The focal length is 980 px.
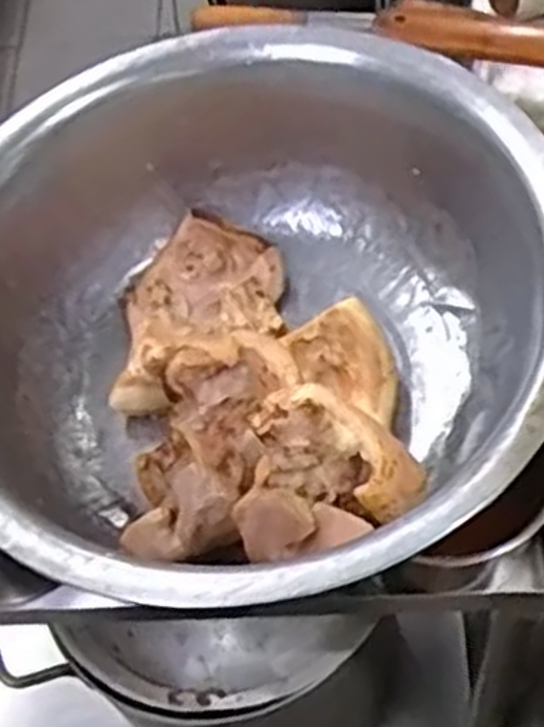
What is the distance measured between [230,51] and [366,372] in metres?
0.226

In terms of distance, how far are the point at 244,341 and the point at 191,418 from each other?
0.201 feet

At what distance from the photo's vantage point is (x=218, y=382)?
0.592 m

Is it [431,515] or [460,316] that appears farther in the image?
[460,316]

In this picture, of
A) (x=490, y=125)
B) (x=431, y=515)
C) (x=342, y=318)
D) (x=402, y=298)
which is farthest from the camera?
(x=402, y=298)

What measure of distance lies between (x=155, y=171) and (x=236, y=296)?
110 mm

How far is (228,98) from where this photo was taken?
65.8cm

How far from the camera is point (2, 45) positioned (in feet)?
6.997

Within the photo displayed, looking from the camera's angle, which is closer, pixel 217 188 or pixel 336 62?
pixel 336 62

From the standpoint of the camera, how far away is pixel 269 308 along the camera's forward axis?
64.0 cm

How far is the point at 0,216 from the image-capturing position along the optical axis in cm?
62.9

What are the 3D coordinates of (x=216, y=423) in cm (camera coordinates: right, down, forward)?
(-3.3, 3.6, 58.9)

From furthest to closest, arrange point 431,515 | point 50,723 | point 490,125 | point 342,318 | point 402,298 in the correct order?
1. point 50,723
2. point 402,298
3. point 342,318
4. point 490,125
5. point 431,515

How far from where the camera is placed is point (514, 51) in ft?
2.248

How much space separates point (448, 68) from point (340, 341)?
0.183 m

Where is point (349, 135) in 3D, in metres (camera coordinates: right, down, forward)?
(0.053, -0.155, 0.666)

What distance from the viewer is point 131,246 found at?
690mm

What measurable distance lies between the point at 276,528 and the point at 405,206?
27.4cm

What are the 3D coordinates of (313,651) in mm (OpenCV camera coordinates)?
(37, 250, 850)

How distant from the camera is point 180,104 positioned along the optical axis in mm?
658

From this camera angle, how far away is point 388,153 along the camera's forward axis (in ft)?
2.172

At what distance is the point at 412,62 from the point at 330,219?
0.425 feet

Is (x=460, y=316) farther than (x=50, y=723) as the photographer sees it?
No
